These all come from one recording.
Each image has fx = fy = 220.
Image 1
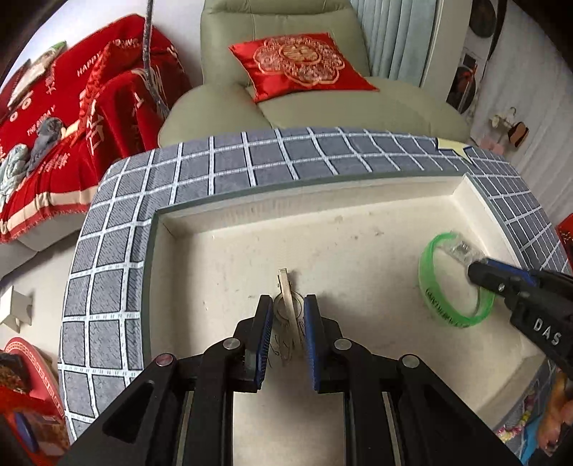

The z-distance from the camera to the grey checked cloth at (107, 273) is 14 cm.
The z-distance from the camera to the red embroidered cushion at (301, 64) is 53 cm.
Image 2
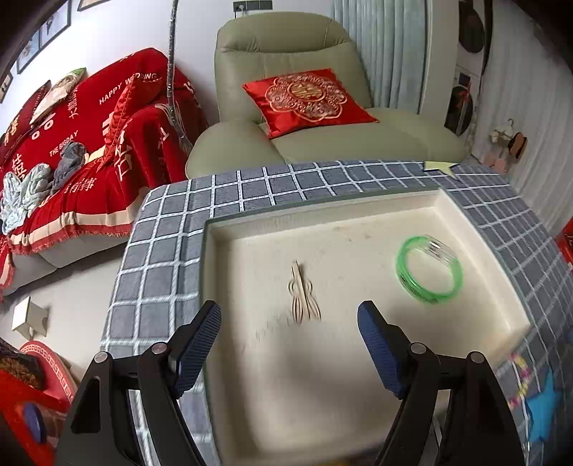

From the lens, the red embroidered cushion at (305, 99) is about 67 cm away.
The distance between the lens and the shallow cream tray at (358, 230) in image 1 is 16 cm.
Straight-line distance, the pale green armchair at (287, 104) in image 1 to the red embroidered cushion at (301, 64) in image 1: 20 cm.
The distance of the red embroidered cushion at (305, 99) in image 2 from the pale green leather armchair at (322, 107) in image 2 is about 7 cm.
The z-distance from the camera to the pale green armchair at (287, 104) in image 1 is 51 cm.
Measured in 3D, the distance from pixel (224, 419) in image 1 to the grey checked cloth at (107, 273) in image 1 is 17 cm.
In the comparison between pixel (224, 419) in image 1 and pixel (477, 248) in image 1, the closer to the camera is pixel (224, 419) in image 1.
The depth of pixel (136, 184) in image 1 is 19 cm.
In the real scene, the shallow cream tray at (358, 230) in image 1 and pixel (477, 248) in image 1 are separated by 13 cm, point to point.
